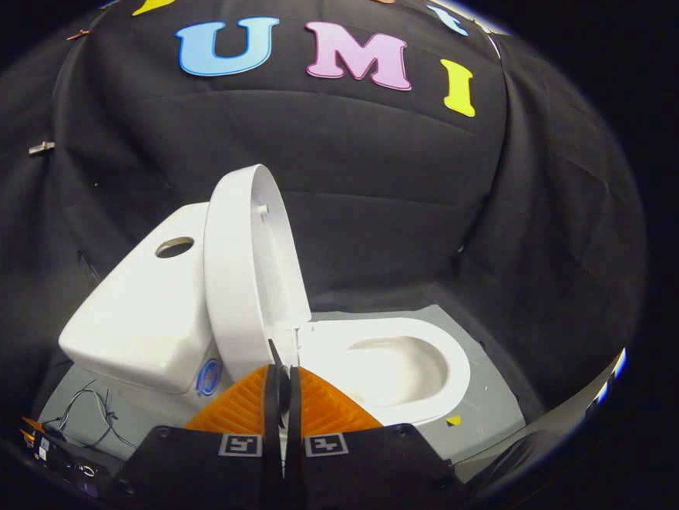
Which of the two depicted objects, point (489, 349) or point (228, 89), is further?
point (489, 349)

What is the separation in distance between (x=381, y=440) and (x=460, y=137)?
1.069 metres

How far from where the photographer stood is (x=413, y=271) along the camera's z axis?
3.782 feet

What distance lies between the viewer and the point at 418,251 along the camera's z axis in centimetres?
108.6

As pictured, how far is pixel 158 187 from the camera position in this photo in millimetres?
676

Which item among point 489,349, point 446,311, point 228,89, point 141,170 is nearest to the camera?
point 228,89

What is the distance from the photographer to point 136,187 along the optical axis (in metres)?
0.648

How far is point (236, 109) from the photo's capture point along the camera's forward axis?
23.46 inches

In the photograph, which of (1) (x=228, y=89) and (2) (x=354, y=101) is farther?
(2) (x=354, y=101)

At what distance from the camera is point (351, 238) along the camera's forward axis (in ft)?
3.146

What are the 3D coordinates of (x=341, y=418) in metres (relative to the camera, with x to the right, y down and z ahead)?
(0.006, 0.080, 0.088)

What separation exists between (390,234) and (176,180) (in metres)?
0.819

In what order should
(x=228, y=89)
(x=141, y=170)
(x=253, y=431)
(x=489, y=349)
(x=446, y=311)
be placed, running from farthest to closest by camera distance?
(x=446, y=311) → (x=489, y=349) → (x=141, y=170) → (x=228, y=89) → (x=253, y=431)

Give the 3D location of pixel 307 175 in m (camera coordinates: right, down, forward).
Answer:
(-0.093, -0.296, 0.779)

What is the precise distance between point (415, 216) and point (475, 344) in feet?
2.277

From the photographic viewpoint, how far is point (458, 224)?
1058 millimetres

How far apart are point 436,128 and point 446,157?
13.3 centimetres

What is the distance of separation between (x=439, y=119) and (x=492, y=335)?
3.484 feet

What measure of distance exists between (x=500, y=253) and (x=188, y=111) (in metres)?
1.344

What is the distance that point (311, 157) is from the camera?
74.8 cm

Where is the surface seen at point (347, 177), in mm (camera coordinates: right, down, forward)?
(35, -295, 815)

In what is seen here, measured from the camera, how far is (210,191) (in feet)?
2.395

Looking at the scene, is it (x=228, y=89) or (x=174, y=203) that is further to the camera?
(x=174, y=203)
